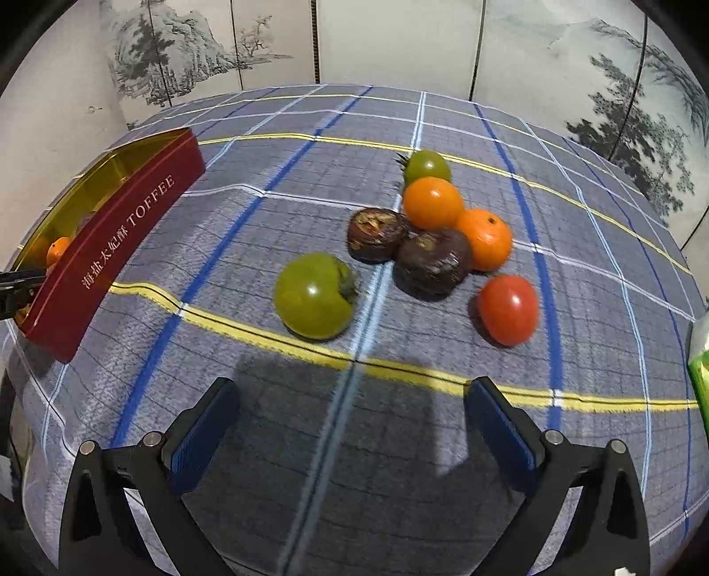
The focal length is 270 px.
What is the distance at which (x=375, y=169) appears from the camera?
0.214 meters

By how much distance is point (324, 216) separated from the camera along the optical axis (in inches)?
6.95

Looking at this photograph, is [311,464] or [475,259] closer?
[311,464]

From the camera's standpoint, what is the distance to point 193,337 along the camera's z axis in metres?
0.126

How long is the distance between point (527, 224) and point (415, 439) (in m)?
0.180

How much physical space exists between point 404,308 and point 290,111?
0.360 m

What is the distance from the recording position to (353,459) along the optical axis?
3.81 inches

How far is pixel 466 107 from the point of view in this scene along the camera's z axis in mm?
374

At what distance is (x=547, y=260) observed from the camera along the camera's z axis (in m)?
0.157

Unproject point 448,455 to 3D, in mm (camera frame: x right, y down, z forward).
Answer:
(40, 65, 96)

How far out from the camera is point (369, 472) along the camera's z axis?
93 mm

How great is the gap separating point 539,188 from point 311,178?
0.745 feet

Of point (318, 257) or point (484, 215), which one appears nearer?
point (318, 257)

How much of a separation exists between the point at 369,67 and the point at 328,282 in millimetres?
887

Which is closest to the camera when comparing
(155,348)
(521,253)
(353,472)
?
(353,472)

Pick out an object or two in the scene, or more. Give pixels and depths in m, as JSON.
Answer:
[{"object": "checked desk", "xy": [266, 443], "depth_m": 0.099}, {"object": "green tomato", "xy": [313, 296], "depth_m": 0.107}]

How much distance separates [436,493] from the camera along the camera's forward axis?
0.285ft

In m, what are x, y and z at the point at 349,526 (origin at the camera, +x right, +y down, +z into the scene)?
(-0.001, 0.088, 0.080)
